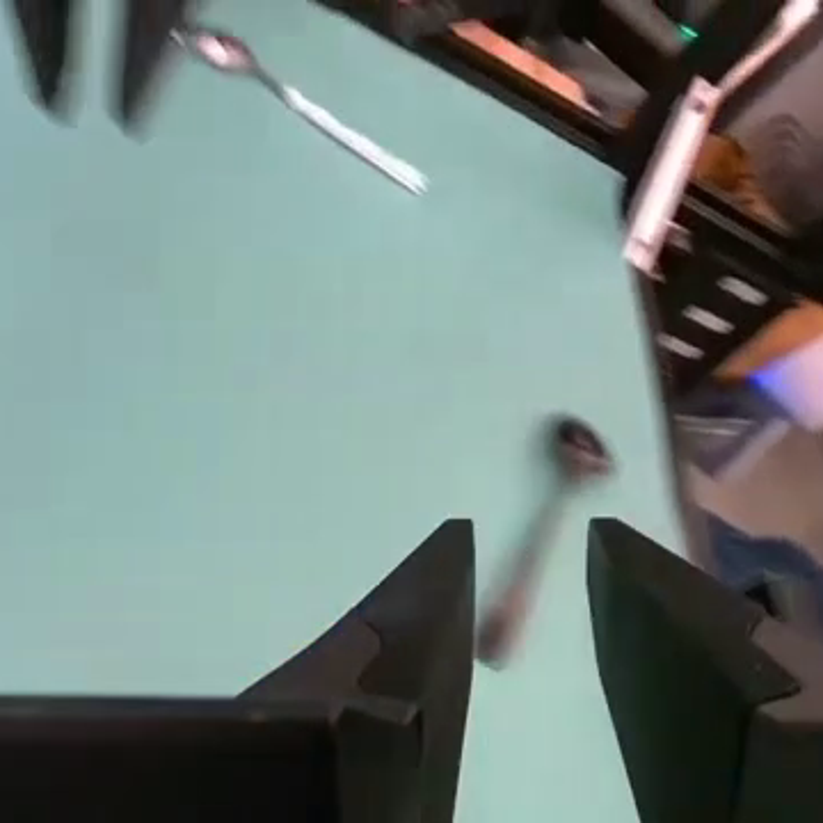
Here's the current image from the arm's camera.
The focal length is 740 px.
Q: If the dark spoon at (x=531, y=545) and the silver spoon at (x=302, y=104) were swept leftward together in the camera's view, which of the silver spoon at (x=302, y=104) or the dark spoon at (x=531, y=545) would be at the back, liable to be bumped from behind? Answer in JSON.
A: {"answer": "the dark spoon"}
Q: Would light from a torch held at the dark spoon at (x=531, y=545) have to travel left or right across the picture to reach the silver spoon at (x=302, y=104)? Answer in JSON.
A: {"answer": "left"}
